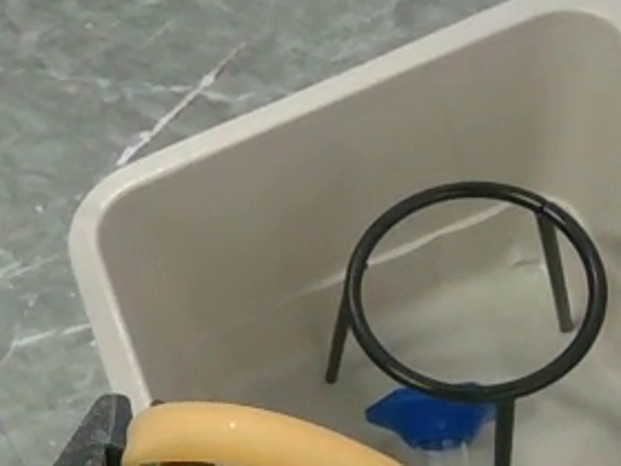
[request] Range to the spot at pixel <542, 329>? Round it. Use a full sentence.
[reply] The estimated depth of the spot at pixel <542, 329> from the camera is 18 inches.
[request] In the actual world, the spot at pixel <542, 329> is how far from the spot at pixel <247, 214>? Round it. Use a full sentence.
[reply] Going straight from the spot at pixel <542, 329> to the spot at pixel <247, 214> covers 6 inches.
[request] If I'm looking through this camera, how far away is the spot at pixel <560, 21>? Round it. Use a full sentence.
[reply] The camera sees the spot at pixel <560, 21> at a depth of 14 inches.
